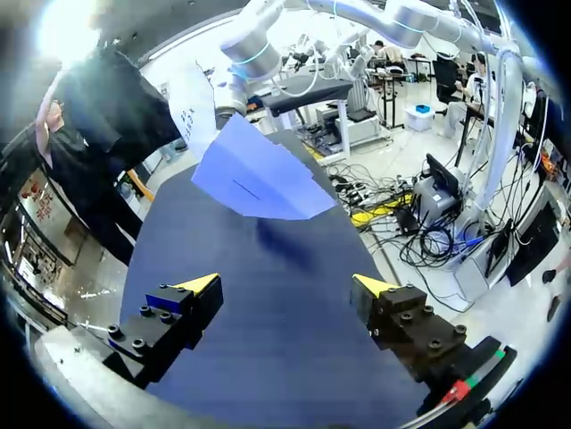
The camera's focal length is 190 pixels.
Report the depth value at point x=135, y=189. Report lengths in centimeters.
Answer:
Depth: 268.0 centimeters.
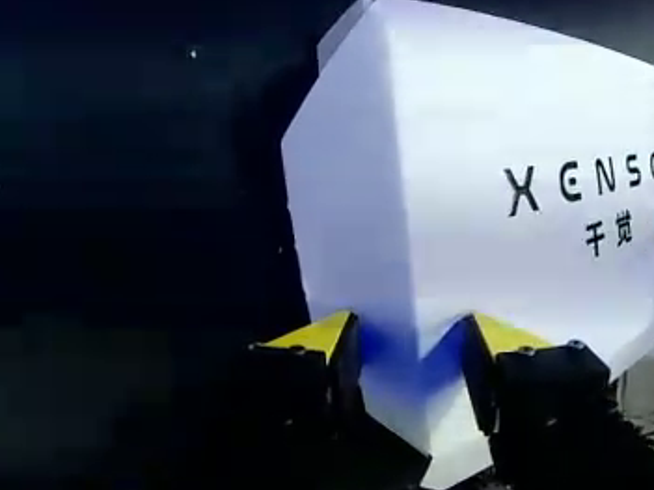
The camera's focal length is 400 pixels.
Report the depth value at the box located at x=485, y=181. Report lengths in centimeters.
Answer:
Depth: 10.2 centimeters.
